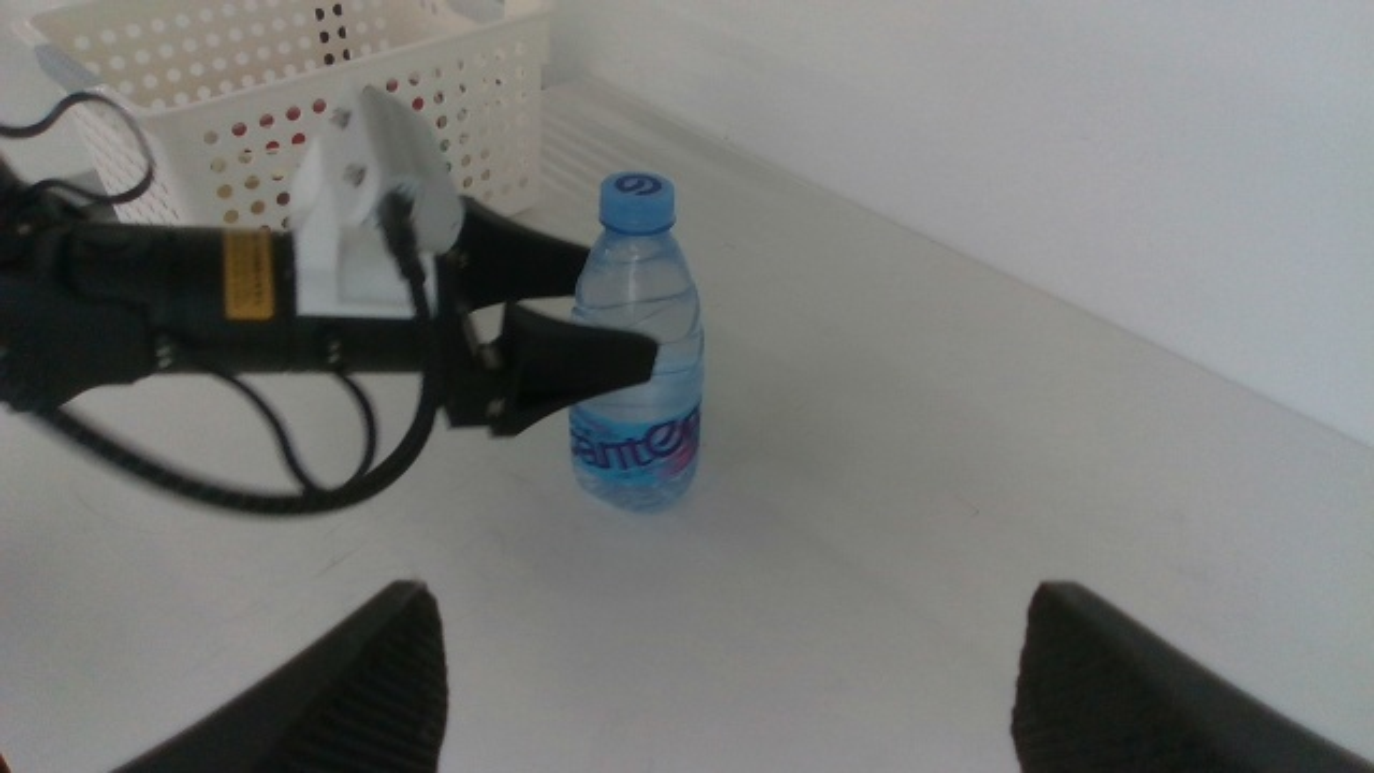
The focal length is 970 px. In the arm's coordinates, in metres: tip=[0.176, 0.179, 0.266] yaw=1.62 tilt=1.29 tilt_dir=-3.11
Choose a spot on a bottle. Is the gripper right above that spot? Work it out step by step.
Bottle: at (675, 325)
Spot straight below the gripper: below the image
Offset right in the image ≈ -0.007 m
Offset up in the image ≈ 0.272 m
Image right, in the arm's axes = (cos(yaw), sin(yaw)) = (cos(1.62), sin(1.62)) = (-0.049, 0.999)
Image up, in the arm's axes = (-sin(yaw), cos(yaw)) = (-0.999, -0.049)
Move = offset right · image right + offset up · image up = -0.007 · (-0.049, 0.999) + 0.272 · (-0.999, -0.049) = (-0.271, -0.020) m
New position = tip + move = (0.176, 0.179) + (-0.271, -0.020) = (-0.095, 0.159) m
Length of the move = √((-0.271)² + (-0.020)²) = 0.272 m
Lined up (within 0.02 m)? 0.272 ≥ 0.02, so no
